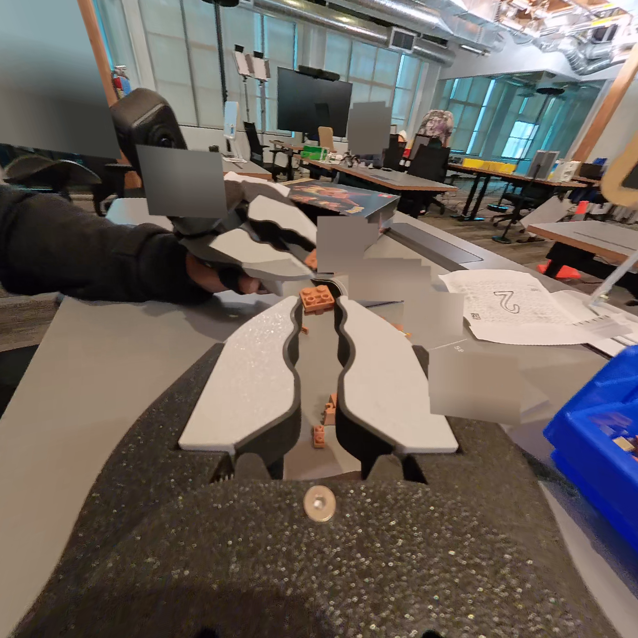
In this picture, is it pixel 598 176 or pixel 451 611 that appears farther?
pixel 598 176

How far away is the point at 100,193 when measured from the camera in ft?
5.71

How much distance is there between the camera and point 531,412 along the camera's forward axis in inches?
9.46

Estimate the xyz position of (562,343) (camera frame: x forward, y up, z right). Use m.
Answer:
(0.325, -0.029, 0.295)

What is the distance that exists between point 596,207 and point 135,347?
729.9cm

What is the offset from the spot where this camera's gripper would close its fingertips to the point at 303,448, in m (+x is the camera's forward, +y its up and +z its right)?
(0.051, -0.104, -0.011)

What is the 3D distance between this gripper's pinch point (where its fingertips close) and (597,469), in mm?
197

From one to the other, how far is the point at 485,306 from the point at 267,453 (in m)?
0.39

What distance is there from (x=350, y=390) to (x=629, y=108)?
8016 mm

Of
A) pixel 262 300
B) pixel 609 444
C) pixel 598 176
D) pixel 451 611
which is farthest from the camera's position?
pixel 598 176

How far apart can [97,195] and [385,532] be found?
94.21 inches

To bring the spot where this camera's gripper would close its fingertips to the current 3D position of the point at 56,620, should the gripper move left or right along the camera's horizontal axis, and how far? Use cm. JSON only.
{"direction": "left", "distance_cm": 3.8}

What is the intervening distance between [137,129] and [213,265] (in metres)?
0.10

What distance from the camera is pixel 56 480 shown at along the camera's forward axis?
163 mm

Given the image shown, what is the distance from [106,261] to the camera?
29.1cm

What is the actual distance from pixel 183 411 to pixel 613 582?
9.69 inches

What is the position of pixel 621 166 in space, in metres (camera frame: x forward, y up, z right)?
(0.388, 0.221, 0.439)

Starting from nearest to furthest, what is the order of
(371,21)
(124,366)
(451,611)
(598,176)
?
(451,611) → (124,366) → (598,176) → (371,21)

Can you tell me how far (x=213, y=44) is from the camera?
490.6 centimetres

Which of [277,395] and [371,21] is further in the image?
[371,21]

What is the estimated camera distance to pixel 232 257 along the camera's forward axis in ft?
0.70

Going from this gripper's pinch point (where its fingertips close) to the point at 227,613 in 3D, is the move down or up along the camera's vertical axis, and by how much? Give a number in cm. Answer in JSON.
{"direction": "down", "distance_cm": 5.1}

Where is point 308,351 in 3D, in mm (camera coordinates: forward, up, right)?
(279, -34, -11)

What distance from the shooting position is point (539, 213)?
134.10 inches

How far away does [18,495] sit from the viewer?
155mm

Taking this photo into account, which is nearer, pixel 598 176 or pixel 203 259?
pixel 203 259

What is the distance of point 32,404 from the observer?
0.659ft
